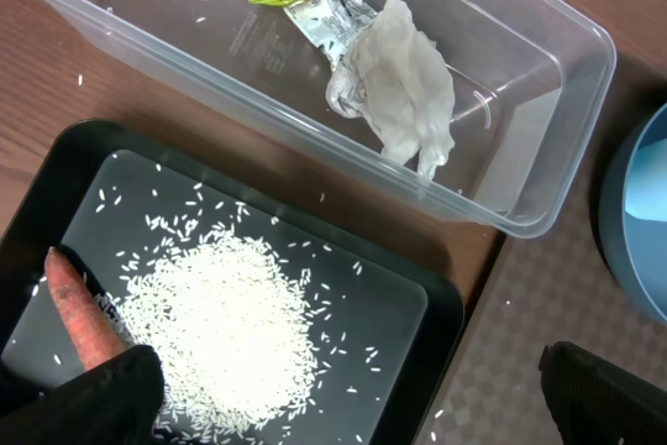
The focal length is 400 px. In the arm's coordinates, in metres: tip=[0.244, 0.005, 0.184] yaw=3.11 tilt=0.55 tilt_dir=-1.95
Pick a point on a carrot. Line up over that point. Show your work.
Carrot: at (94, 338)
Going straight down, the gripper lands at: (292, 285)
Error right in the image ≈ -0.121 m
Error up in the image ≈ -0.029 m
Image right, in the arm's axes = (cos(yaw), sin(yaw)) = (cos(3.11), sin(3.11)) = (-1.000, 0.032)
Image up, in the arm's axes = (-sin(yaw), cos(yaw)) = (-0.032, -1.000)
Move = error right · image right + error up · image up = -0.121 · (-1.000, 0.032) + (-0.029) · (-0.032, -1.000) = (0.122, 0.025) m
Target = tip + move = (0.244, 0.005) + (0.122, 0.025) = (0.366, 0.030) m
Length of the move = √(0.122² + 0.025²) = 0.125 m
Lined up already (within 0.02 m)? 0.125 ≥ 0.02, so no
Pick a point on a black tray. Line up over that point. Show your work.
Black tray: at (399, 313)
Going straight down, the gripper lands at: (292, 285)
Error right in the image ≈ 0.078 m
Error up in the image ≈ -0.022 m
Image right, in the arm's axes = (cos(yaw), sin(yaw)) = (cos(3.11), sin(3.11)) = (-1.000, 0.032)
Image up, in the arm's axes = (-sin(yaw), cos(yaw)) = (-0.032, -1.000)
Move = error right · image right + error up · image up = 0.078 · (-1.000, 0.032) + (-0.022) · (-0.032, -1.000) = (-0.077, 0.024) m
Target = tip + move = (0.244, 0.005) + (-0.077, 0.024) = (0.167, 0.029) m
Length of the move = √((-0.077)² + 0.024²) = 0.081 m
Lined up already (within 0.02 m)? 0.081 ≥ 0.02, so no
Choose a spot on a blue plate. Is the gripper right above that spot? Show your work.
Blue plate: at (665, 279)
Going straight down, the gripper lands at: (292, 285)
Error right in the image ≈ 0.310 m
Error up in the image ≈ 0.002 m
Image right, in the arm's axes = (cos(yaw), sin(yaw)) = (cos(3.11), sin(3.11)) = (-1.000, 0.032)
Image up, in the arm's axes = (-sin(yaw), cos(yaw)) = (-0.032, -1.000)
Move = error right · image right + error up · image up = 0.310 · (-1.000, 0.032) + 0.002 · (-0.032, -1.000) = (-0.310, 0.008) m
Target = tip + move = (0.244, 0.005) + (-0.310, 0.008) = (-0.066, 0.013) m
Length of the move = √((-0.310)² + 0.008²) = 0.310 m
Lined up (within 0.02 m)? 0.310 ≥ 0.02, so no
